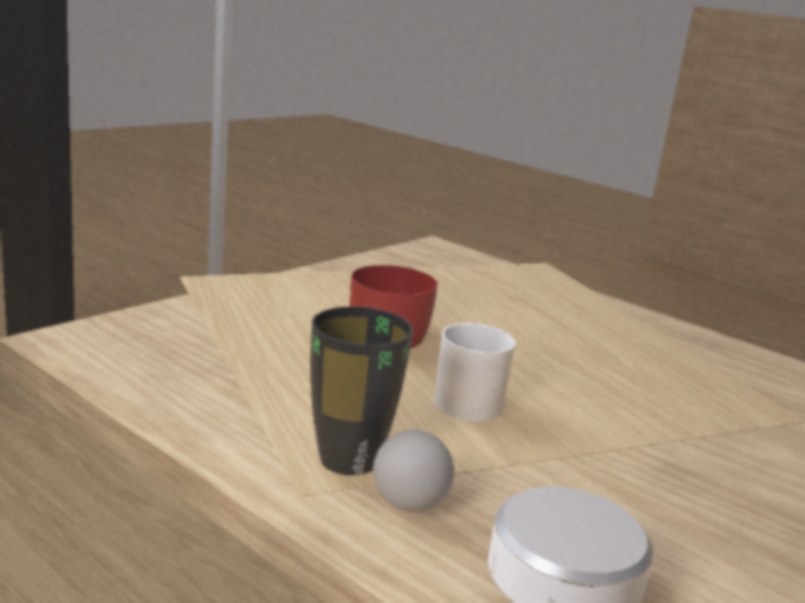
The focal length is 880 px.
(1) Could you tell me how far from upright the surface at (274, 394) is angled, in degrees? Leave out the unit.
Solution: 90
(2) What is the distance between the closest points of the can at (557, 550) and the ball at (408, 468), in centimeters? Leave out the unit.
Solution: 3.6
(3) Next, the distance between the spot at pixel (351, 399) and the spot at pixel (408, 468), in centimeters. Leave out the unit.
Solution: 5.6
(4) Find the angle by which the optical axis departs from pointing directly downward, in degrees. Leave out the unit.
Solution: 69
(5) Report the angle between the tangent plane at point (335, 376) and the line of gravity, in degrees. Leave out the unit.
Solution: 3
